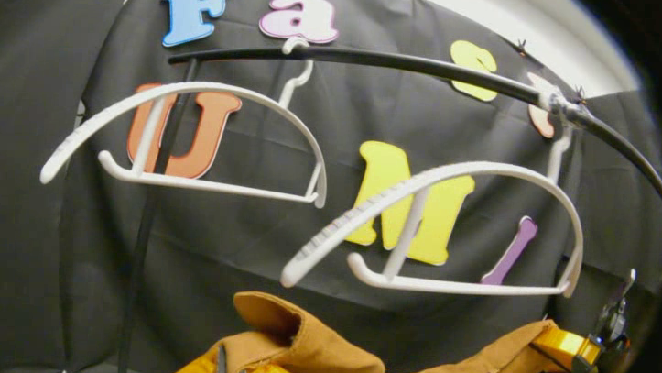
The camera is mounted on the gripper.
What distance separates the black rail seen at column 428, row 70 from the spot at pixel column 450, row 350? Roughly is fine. 88cm
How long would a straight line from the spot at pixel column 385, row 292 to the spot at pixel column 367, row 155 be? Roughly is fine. 38cm
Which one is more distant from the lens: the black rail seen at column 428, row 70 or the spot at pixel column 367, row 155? the spot at pixel column 367, row 155
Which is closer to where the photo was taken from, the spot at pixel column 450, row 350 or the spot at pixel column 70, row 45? the spot at pixel column 70, row 45
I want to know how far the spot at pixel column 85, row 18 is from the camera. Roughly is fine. 47cm
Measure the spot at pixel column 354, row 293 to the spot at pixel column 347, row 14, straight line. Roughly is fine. 86cm
